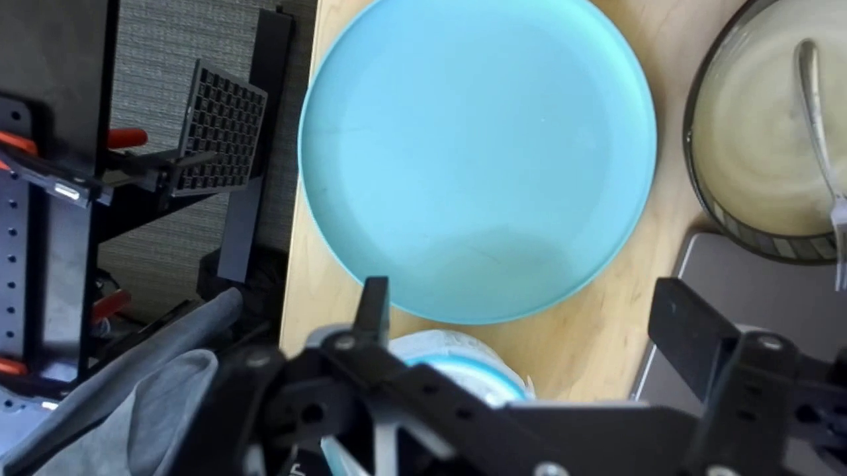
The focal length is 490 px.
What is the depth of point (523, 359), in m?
0.426
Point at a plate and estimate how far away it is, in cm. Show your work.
Position in the image: (476, 145)
Edges: (298, 162), (655, 162)
Size in pixels = 655 - 298 = 357 px
Actual size ~ 27.0 cm
Distance = focal length * actual size / size in pixels = 490 * 27.0 / 357 = 37.1 cm
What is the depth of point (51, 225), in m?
0.433
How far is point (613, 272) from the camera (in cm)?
40.4
